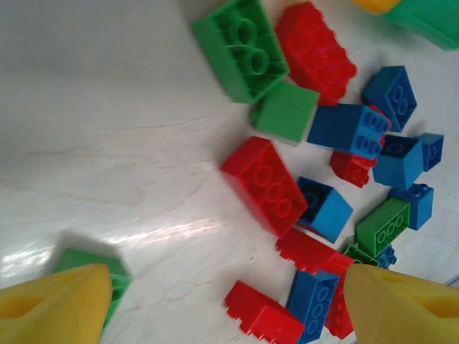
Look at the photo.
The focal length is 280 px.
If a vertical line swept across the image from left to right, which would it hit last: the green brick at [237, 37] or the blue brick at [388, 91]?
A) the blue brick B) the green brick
A)
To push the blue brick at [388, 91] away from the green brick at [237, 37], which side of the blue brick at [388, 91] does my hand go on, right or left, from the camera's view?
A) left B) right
A)
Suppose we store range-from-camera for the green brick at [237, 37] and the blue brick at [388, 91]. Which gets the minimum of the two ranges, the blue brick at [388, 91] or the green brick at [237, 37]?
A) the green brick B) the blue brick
A)
